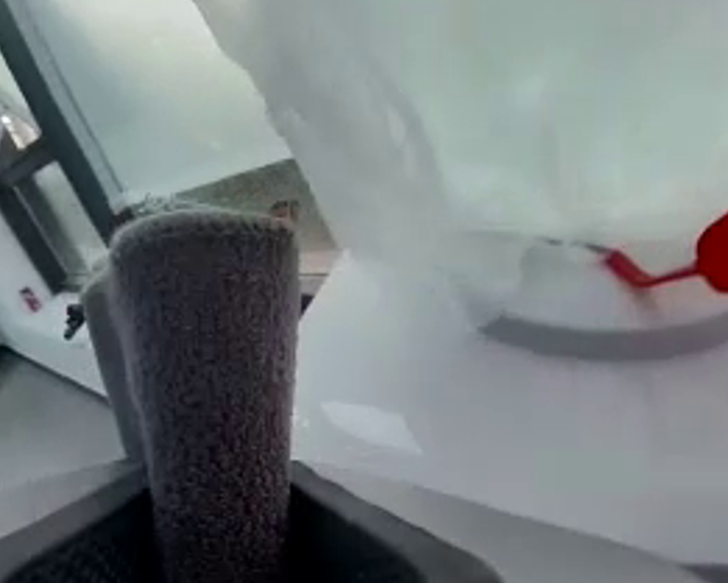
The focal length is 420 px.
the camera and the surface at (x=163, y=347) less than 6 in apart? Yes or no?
Yes
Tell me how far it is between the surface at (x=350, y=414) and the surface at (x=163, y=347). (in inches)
4.5 in
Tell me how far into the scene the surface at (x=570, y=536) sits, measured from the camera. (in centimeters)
11.3 cm
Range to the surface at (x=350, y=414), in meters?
0.171 m
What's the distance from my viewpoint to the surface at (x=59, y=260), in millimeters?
1775 mm
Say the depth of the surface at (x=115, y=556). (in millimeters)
67 mm
